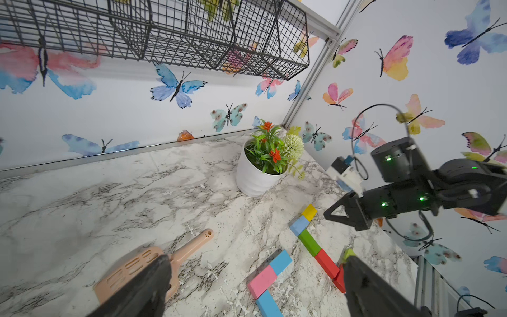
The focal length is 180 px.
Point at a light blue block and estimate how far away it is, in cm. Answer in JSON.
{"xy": [280, 262], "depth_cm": 40.2}
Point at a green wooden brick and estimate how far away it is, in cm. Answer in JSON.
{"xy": [305, 237], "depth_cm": 47.5}
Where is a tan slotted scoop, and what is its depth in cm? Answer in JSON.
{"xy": [113, 282], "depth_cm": 26.8}
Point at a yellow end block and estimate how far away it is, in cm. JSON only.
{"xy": [310, 211], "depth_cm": 54.4}
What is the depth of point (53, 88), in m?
0.30
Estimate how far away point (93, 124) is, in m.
0.38
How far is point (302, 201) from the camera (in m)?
0.58
